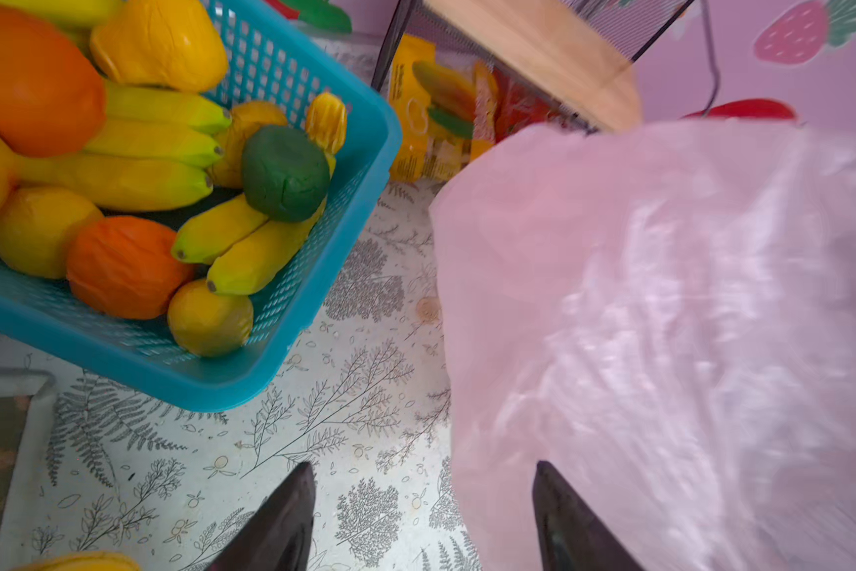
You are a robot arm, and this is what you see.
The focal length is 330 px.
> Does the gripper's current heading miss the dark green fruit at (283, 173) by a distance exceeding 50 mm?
yes
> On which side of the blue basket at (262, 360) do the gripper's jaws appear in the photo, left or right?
right
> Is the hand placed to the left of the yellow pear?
no
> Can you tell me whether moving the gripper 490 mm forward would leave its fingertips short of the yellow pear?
no
